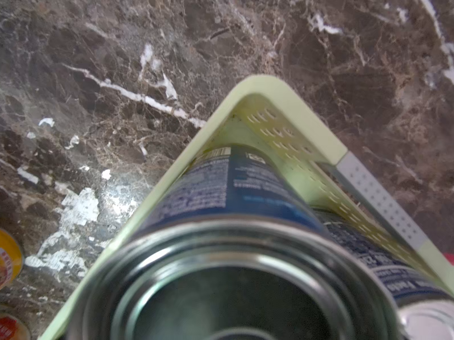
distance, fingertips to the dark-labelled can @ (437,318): 103 millimeters.
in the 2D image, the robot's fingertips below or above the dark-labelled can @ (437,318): Above.
